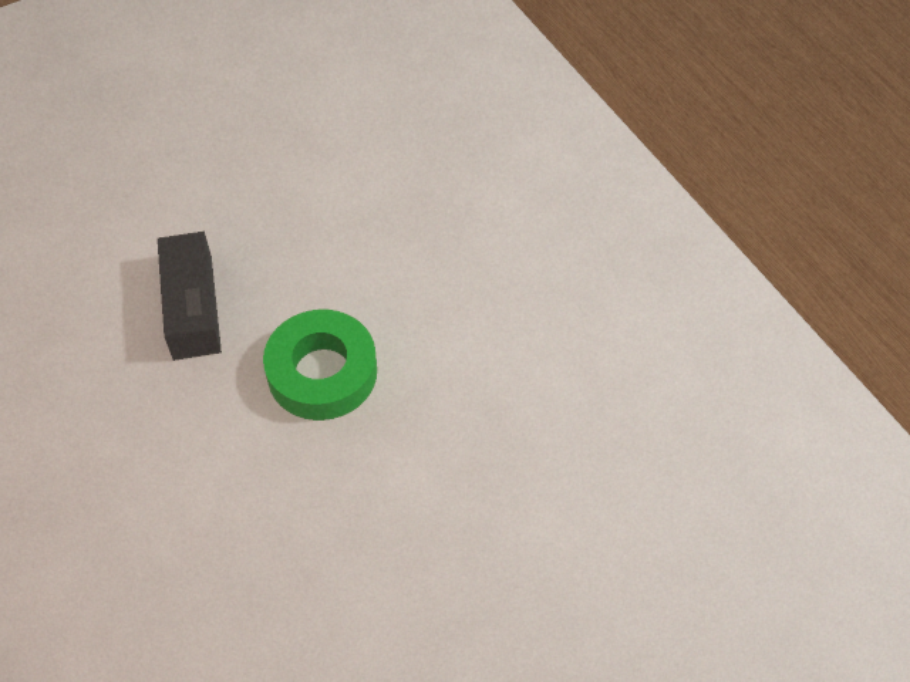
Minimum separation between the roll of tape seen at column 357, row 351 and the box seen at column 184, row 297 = 3.0 centimetres
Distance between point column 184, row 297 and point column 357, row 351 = 10.8 centimetres
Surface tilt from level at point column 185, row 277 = 0 deg
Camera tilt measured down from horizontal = 57 deg
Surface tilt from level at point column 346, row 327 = 0 deg
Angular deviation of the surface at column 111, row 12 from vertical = 90 deg
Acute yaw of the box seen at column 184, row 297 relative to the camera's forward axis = 12 deg
